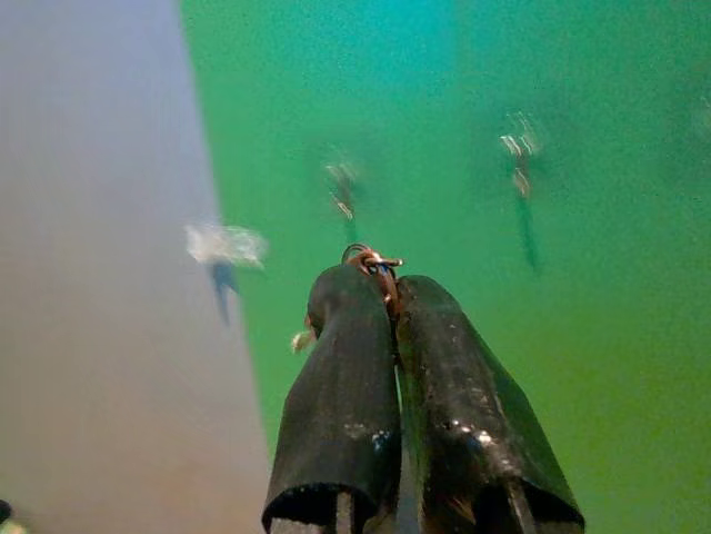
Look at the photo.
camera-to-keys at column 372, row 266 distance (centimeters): 10.4
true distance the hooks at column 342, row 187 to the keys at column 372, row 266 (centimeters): 14.9
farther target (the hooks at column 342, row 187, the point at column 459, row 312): hooks at column 342, row 187
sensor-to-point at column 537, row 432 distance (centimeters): 6.1
